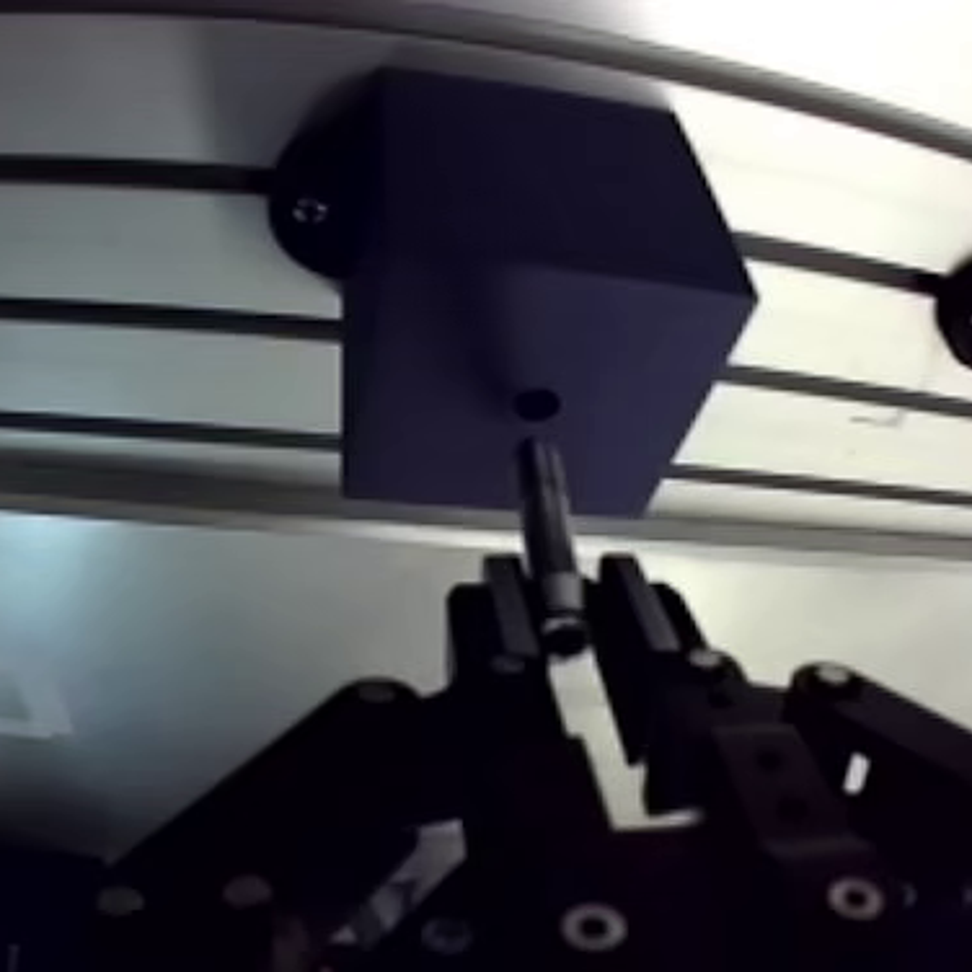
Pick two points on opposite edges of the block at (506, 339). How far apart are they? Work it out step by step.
True size ≈ 9.9 cm
Edges: (494, 509), (524, 86)
Apparent size = √((524 − 494)² + (509 − 86)²) = 424 px
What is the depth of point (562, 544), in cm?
17.9
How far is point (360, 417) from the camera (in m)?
0.209
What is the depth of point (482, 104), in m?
0.210
